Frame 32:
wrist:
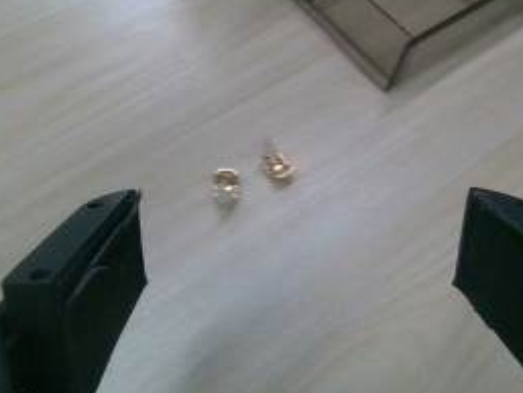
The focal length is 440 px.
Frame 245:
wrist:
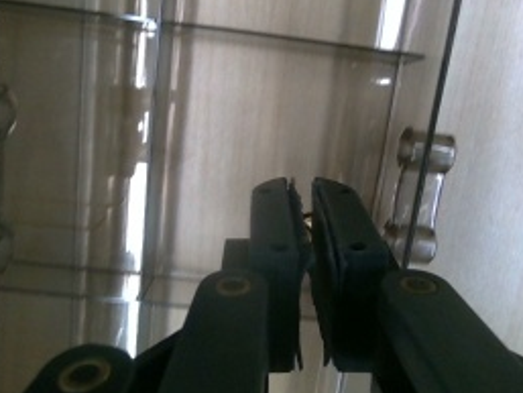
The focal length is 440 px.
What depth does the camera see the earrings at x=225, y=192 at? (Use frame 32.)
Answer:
17.2 centimeters
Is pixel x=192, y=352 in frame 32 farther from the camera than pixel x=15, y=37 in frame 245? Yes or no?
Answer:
Yes
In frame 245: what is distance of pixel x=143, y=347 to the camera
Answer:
14.2 centimeters
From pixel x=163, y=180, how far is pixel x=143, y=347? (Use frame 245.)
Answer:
5.5 centimeters
